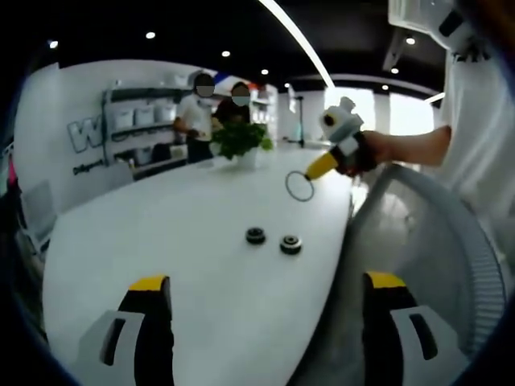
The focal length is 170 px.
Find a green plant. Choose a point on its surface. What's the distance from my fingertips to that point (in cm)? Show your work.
Where the fingertips would meet: at (267, 277), depth ≈ 11.6 cm
Green plant: at (236, 138), depth ≈ 90.7 cm
Forward = object depth − fingertip depth = 90.7 − 11.6 = 79.1 cm
Right of the fingertips ≈ -14.7 cm
Down from the fingertips ≈ -38.3 cm
Distance = √(forward² + right² + down²) = √(79.1² + (-14.7)² + (-38.3)²) = 89.1 cm
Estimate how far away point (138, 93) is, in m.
1.56
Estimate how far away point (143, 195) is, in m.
0.65
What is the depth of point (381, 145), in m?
0.26
